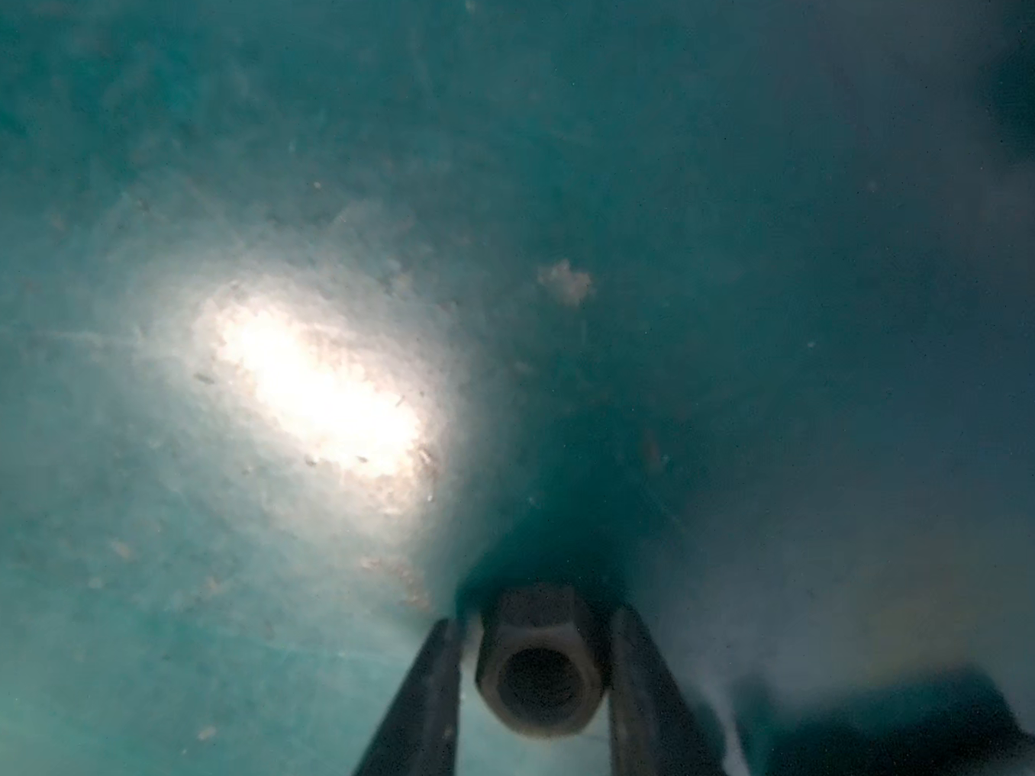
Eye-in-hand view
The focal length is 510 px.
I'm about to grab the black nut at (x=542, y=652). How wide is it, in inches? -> 0.8 in
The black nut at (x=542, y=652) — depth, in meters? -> 0.090 m
